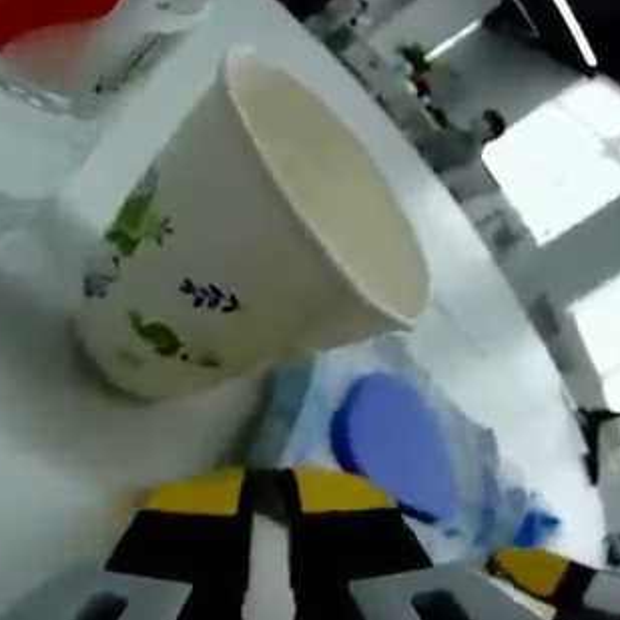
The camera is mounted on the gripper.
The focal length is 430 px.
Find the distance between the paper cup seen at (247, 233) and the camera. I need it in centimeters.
Maybe 7 cm.
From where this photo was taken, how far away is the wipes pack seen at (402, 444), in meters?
About 0.19 m.
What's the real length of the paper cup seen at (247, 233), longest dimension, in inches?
It comes to about 3 in.
